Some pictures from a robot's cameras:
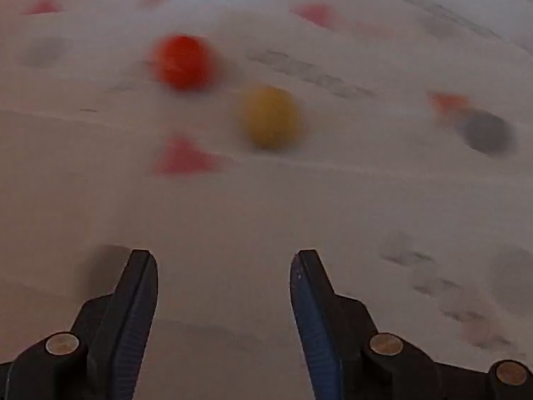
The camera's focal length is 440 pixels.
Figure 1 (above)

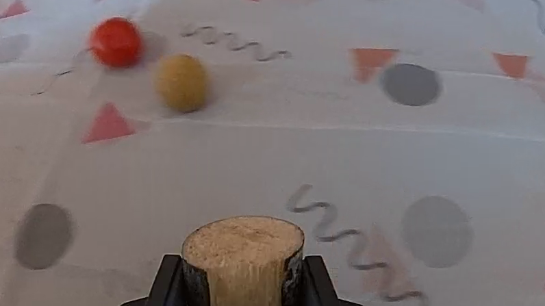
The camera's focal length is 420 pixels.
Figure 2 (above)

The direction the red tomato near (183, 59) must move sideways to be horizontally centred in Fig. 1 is right.
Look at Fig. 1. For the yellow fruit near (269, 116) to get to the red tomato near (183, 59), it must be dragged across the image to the left.
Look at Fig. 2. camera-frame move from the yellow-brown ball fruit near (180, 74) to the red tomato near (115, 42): 1.5 inches to the left, 0.9 inches up and 0.9 inches forward
